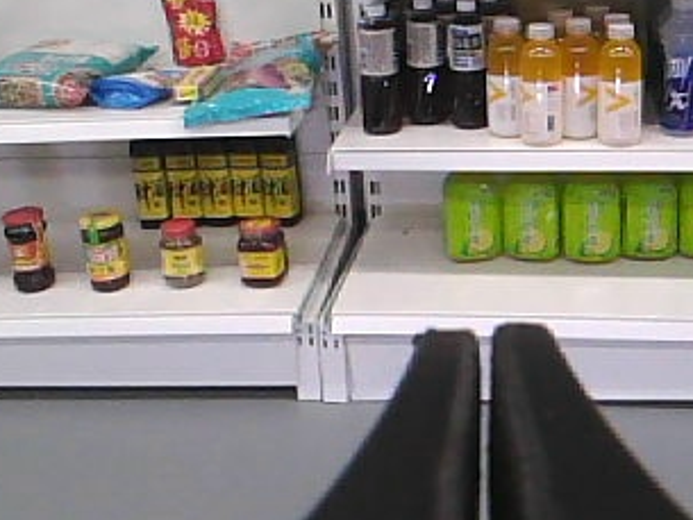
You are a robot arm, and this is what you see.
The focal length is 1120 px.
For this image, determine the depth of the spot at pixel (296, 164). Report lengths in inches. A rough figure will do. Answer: 81 inches
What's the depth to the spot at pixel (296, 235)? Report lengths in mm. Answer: 2098 millimetres
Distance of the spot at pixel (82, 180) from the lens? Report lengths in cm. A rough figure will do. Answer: 220 centimetres
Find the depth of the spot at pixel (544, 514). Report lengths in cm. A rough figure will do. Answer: 8 centimetres
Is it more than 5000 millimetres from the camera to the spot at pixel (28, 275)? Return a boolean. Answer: false
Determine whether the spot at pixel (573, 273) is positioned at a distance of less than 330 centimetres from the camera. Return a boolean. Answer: true
